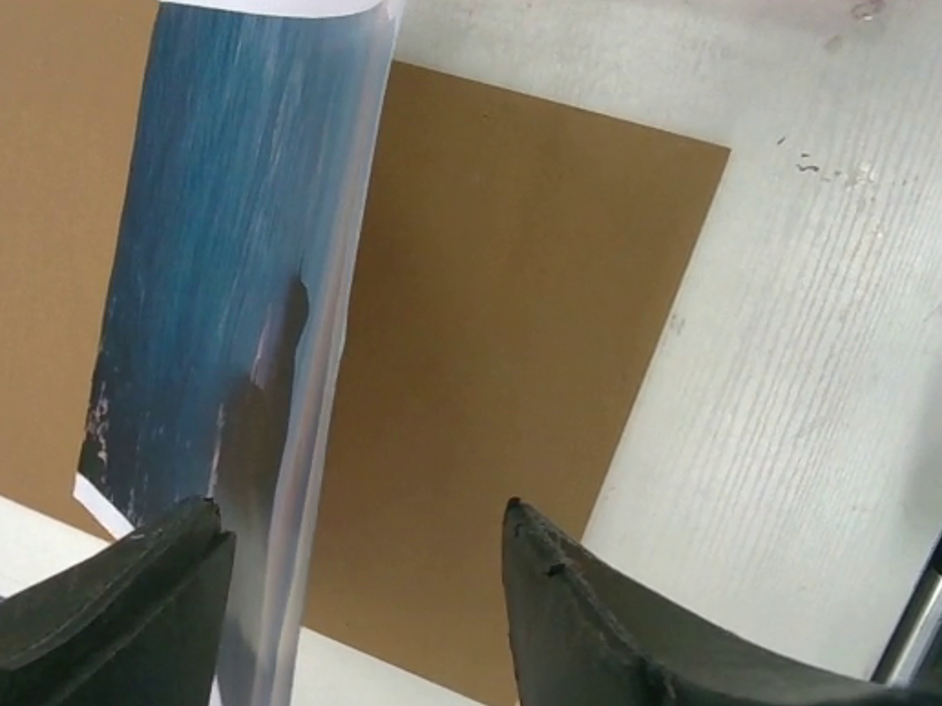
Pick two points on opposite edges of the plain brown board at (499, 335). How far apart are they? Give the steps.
True size ≈ 30.2 cm
Edge pixels: (410, 670), (561, 106)
Apparent size = √((561 - 410)² + (670 - 106)²) = 584 px
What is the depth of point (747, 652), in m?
0.078
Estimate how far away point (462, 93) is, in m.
0.366
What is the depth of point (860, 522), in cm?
36.1
